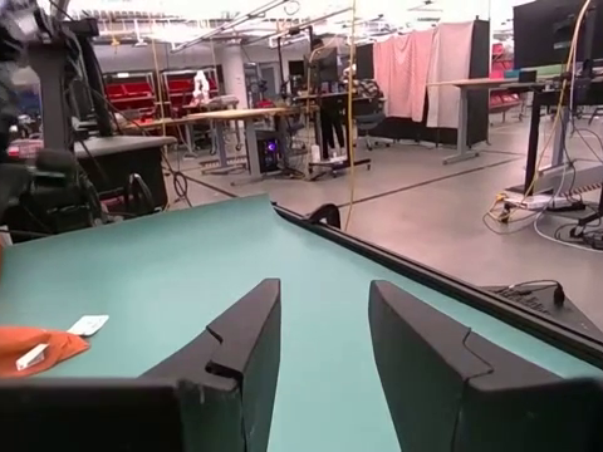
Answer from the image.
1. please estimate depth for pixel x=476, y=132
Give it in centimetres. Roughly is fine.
538 cm
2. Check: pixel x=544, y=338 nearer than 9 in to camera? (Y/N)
N
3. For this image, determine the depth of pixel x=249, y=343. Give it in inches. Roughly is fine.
3 in
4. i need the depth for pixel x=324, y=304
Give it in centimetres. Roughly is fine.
48 cm
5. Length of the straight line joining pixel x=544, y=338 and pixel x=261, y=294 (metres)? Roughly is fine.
0.40 m
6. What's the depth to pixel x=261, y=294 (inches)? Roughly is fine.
4 in
